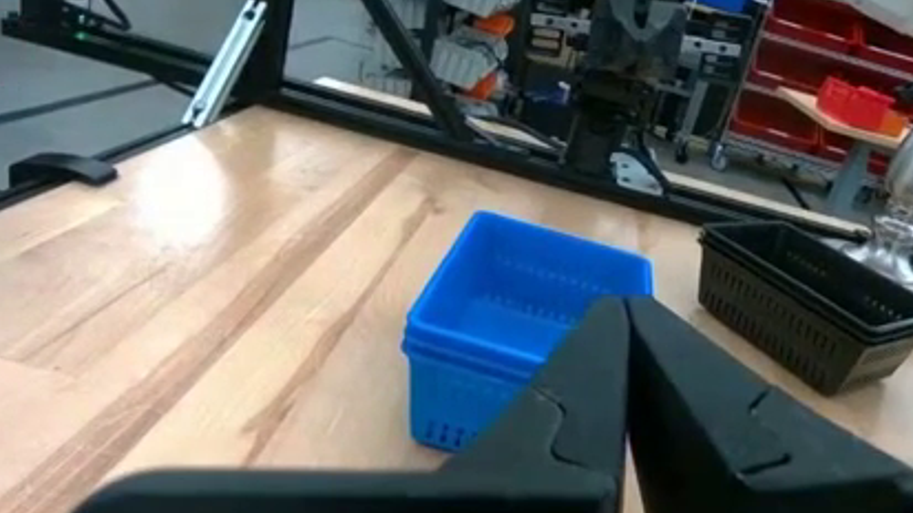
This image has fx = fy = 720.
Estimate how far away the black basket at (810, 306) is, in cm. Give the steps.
Actual size ≈ 15.6 cm
Opposite edges: (704, 250), (902, 362)
Size in the image = √((902 − 704)² + (362 − 250)²) = 227 px
Depth = focal length × actual size ÷ size in the image = 720 × 15.6 ÷ 227 = 49.5 cm
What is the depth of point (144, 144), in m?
0.58
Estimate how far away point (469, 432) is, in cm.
32.8
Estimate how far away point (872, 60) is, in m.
3.96
